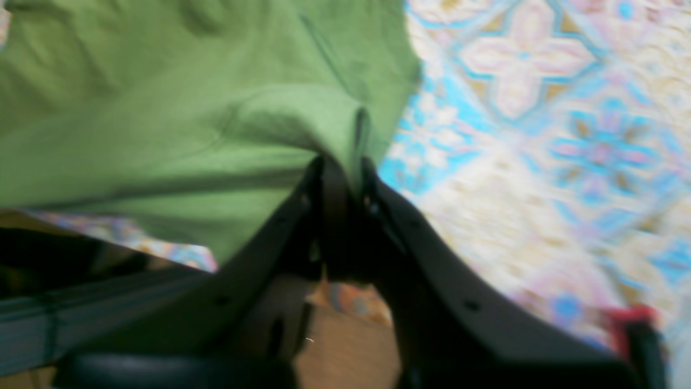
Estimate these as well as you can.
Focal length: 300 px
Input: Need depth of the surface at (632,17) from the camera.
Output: Looks like 0.199 m.
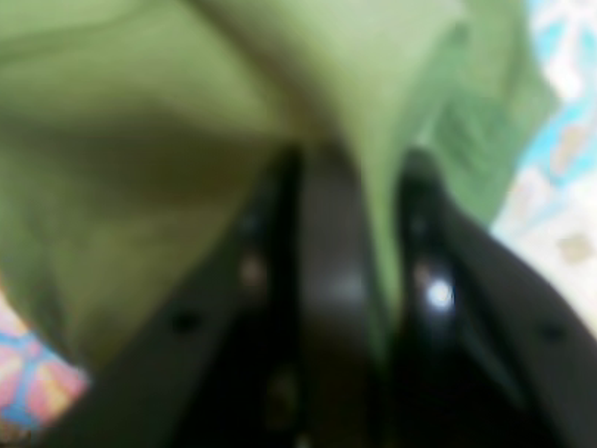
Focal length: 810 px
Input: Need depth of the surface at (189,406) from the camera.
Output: Looks like 0.074 m.
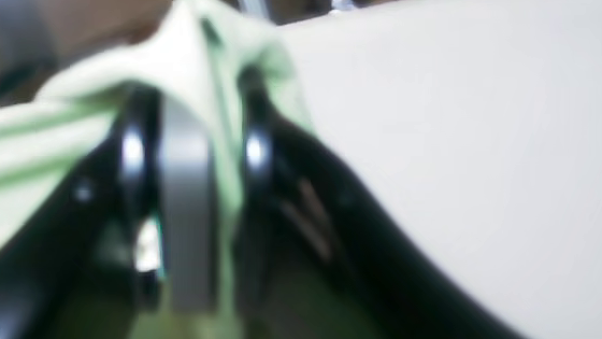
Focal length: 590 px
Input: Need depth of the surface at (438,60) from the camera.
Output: Looks like 0.481 m.
